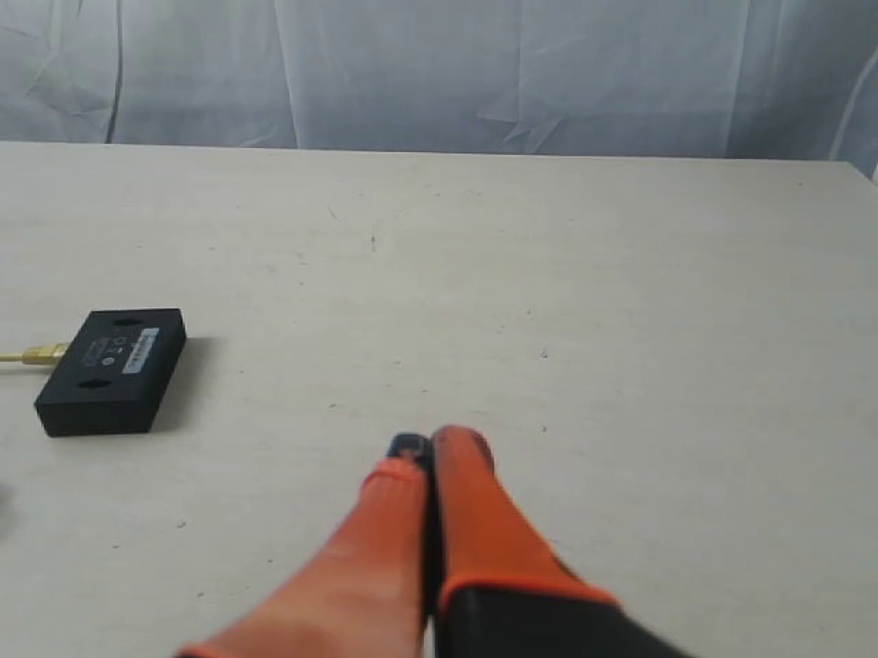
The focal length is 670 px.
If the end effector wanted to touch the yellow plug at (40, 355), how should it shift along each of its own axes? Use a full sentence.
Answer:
The fingertips will meet the yellow plug at (40, 355) after a gripper-frame move of 8.8 in left, 3.7 in down and 10.0 in forward.
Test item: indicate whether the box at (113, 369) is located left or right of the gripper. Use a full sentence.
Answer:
Horizontally, the box at (113, 369) is offset from the gripper to the left.
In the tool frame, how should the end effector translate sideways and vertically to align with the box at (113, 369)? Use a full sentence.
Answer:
Aligning the claw with the box at (113, 369) in the gripper's own frame takes 6.7 in left and 3.5 in down.
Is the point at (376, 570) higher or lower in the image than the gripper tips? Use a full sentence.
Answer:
In the image, the point at (376, 570) appears lower than the gripper tips.
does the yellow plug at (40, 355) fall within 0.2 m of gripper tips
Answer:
No
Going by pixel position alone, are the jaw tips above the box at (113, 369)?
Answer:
No.
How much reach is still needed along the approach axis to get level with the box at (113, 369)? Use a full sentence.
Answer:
The forward offset of the box at (113, 369) from the gripper's fingertips along the gripper's axis is 9.0 in.
